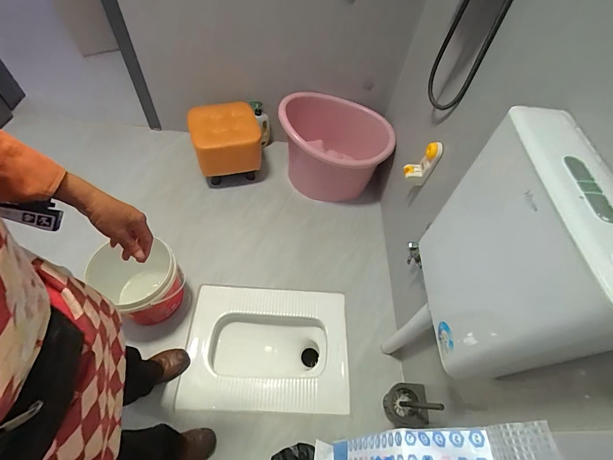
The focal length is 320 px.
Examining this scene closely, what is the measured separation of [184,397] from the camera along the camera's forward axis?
3.619 feet

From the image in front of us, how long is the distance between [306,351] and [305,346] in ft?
0.083

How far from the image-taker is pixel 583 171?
1.571ft

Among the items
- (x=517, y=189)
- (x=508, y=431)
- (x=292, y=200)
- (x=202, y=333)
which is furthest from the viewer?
(x=292, y=200)

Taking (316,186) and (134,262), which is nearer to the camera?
(134,262)

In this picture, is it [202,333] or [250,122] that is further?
[250,122]

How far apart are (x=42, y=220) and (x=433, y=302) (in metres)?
1.159

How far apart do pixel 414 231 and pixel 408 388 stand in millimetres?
577

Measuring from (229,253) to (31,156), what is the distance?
113.1 cm

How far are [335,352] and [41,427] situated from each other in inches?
41.83

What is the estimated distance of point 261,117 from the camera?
171.2 cm

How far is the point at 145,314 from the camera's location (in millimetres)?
1191

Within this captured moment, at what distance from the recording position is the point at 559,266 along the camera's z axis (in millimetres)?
859

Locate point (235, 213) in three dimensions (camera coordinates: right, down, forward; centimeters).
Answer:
(-36.3, -8.6, 162.2)

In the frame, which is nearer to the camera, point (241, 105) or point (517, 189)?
point (517, 189)

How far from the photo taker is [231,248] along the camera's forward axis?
1.517m

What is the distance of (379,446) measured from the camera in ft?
1.378

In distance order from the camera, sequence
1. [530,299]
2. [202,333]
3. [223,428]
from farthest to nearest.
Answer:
1. [202,333]
2. [223,428]
3. [530,299]

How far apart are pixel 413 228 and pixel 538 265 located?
466 millimetres

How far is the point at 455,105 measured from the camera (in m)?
0.970

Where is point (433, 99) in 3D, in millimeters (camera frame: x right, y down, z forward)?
(426, -438, 1061)

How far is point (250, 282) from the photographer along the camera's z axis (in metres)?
1.393

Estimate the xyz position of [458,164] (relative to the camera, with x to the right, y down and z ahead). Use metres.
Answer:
(0.497, -0.215, 1.038)
